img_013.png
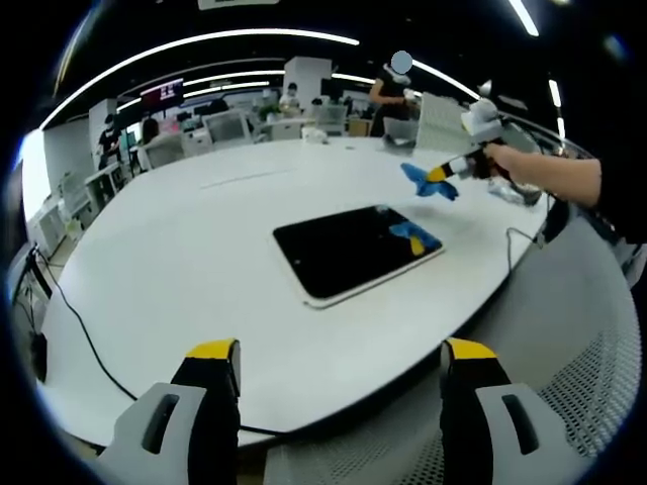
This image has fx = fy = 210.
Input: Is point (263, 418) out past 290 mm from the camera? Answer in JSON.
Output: {"answer": false}
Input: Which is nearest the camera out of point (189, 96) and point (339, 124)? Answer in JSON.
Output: {"answer": "point (339, 124)"}
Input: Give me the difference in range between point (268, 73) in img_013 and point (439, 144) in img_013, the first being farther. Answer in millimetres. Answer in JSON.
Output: {"answer_mm": 2926}
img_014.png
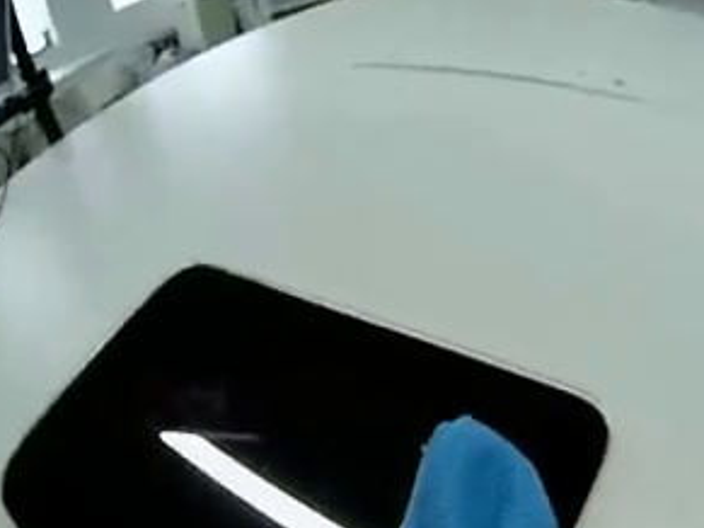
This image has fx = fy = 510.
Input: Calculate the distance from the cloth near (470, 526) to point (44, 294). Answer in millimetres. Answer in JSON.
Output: {"answer_mm": 320}
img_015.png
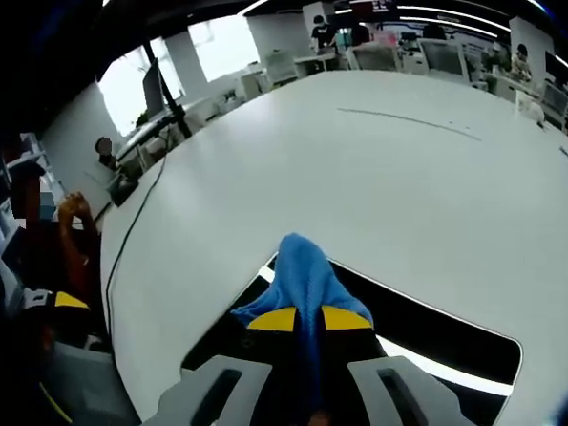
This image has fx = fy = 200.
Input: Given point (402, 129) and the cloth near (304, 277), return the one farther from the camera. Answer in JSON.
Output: {"answer": "point (402, 129)"}
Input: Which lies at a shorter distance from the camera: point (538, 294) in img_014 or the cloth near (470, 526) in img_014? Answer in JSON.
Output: {"answer": "cloth near (470, 526) in img_014"}
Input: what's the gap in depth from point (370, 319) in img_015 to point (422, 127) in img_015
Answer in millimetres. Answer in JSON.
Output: {"answer_mm": 150}
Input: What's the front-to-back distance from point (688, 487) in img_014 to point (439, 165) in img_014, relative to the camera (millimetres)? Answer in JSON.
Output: {"answer_mm": 181}
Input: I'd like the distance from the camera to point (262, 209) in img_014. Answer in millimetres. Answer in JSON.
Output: {"answer_mm": 305}
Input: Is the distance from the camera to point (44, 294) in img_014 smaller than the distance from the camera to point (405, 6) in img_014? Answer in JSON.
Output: {"answer": true}
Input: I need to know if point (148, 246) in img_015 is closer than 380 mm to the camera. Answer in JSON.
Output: {"answer": true}
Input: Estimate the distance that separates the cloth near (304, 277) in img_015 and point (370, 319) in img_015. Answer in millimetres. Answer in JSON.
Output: {"answer_mm": 50}
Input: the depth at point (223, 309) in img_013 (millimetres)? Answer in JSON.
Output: {"answer_mm": 201}
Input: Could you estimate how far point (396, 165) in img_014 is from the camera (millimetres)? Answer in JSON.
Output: {"answer_mm": 311}
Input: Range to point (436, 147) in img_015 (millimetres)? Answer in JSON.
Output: {"answer_mm": 209}
